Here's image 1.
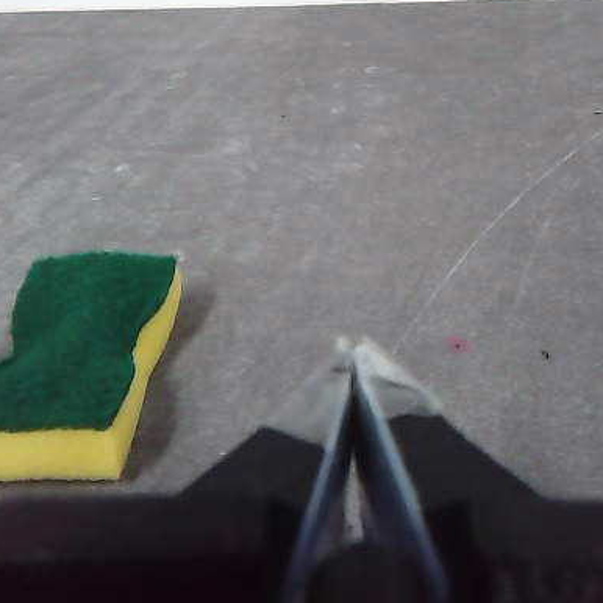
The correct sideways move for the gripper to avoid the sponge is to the right.
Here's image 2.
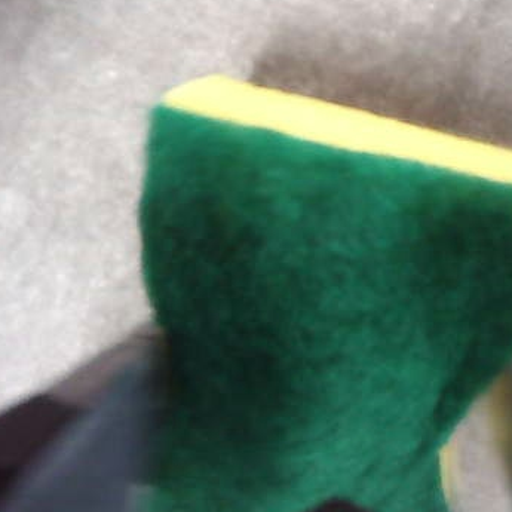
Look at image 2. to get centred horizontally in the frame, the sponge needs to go left.
